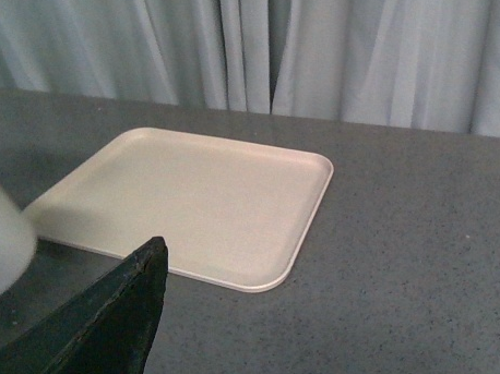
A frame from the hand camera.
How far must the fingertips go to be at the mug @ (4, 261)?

0.319 m

